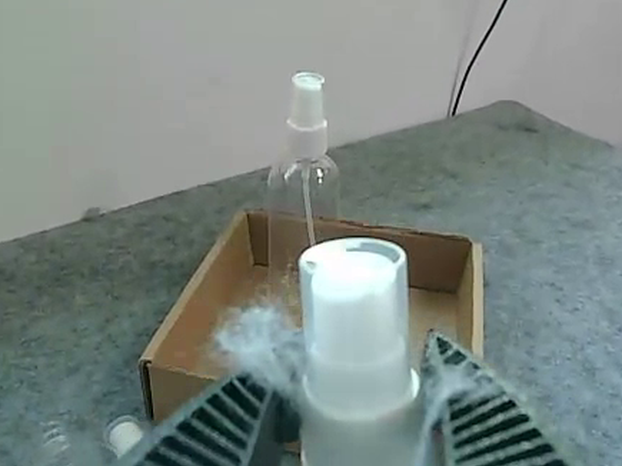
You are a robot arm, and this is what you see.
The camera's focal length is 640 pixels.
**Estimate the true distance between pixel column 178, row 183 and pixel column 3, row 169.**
5.1 inches.

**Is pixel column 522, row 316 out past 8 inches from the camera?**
Yes.

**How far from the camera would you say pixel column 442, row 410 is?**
4.2 inches.

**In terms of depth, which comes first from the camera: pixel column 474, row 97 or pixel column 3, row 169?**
Pixel column 3, row 169.

